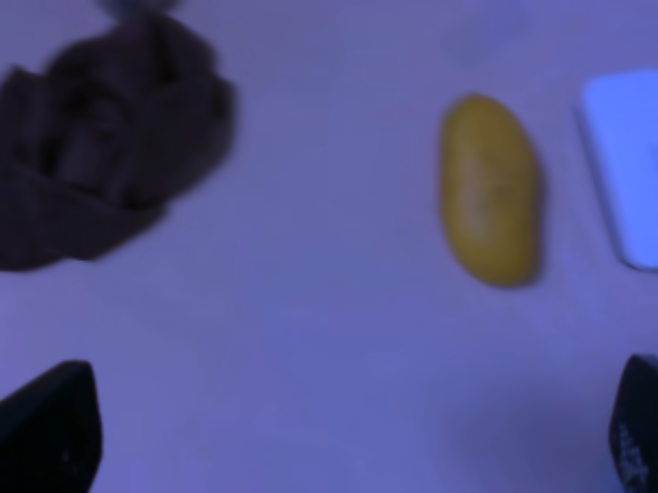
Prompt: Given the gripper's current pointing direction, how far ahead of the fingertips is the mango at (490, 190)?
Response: 9.2 in

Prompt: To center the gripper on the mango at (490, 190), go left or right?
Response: Right

